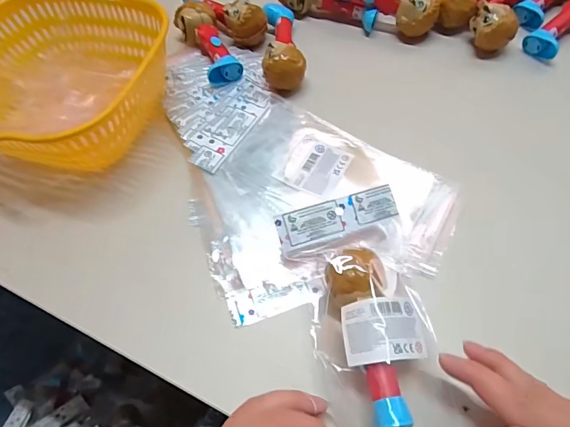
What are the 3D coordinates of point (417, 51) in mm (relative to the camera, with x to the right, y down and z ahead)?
(152, -185, 471)

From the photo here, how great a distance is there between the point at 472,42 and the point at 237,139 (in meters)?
0.287

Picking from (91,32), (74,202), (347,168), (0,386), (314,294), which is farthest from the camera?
(0,386)

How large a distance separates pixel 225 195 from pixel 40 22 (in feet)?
0.974

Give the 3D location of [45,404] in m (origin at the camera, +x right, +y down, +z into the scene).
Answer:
(-0.500, 0.400, 0.887)

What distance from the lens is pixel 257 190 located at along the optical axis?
1.227 ft

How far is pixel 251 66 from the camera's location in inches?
18.34

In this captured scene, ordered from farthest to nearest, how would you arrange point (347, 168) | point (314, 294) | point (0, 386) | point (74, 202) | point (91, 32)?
point (0, 386) > point (91, 32) > point (74, 202) > point (347, 168) > point (314, 294)

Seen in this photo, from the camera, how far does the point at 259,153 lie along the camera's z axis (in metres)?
0.397

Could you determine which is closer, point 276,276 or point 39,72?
point 276,276

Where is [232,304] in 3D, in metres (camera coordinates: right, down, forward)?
(-0.041, 0.072, 0.331)

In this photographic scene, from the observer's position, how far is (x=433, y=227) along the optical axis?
34.8cm

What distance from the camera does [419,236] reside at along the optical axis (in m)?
0.347

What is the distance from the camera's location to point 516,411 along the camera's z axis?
0.229 m

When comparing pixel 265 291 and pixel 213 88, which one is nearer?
pixel 265 291

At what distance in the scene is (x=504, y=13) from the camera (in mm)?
427

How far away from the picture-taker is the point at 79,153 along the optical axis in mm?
359

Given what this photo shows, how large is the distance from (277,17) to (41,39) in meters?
0.262

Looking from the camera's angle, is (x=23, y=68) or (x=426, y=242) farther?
(x=23, y=68)

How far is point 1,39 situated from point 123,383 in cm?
67.9

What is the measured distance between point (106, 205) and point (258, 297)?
0.213 m

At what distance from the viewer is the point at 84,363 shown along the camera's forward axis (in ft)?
2.932
